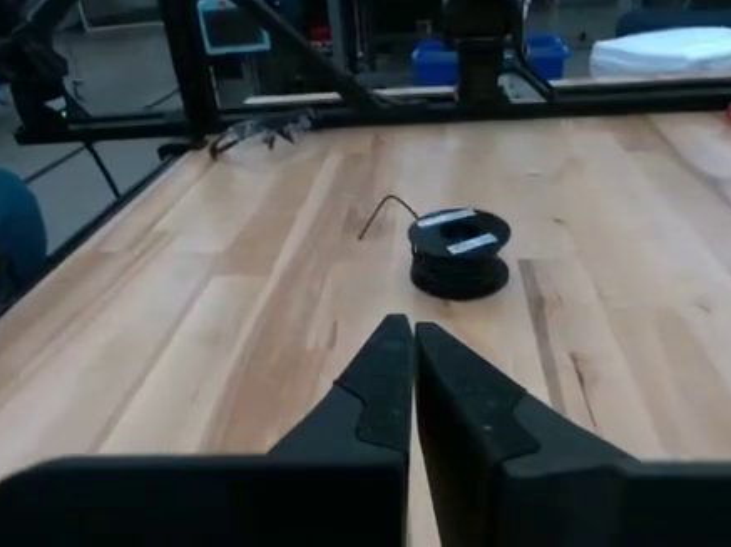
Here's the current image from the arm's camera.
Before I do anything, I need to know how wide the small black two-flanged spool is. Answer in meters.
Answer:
Approx. 0.052 metres.
